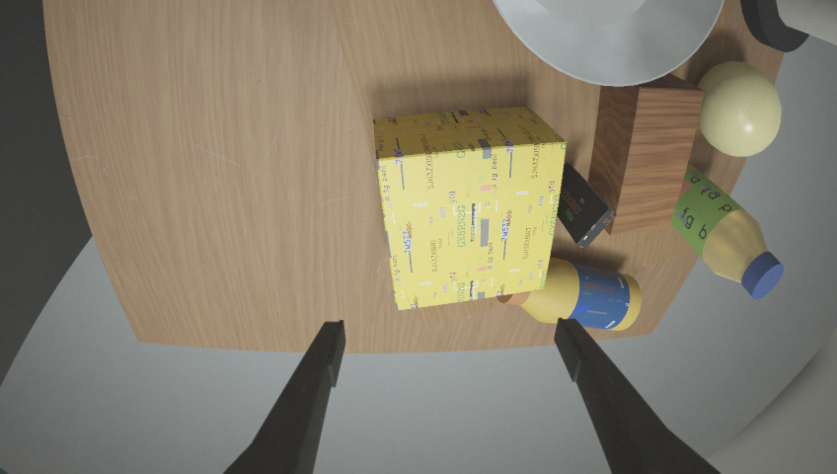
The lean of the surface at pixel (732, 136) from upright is 38°.
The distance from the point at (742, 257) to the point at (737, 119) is 8.7 centimetres.
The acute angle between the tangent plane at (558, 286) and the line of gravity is 38°.
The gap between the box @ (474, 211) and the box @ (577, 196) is 1.4 centimetres.
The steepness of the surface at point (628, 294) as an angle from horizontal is 54°.
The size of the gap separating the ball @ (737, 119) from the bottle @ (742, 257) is 2.6 centimetres.
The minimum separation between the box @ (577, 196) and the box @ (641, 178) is 1.3 centimetres.
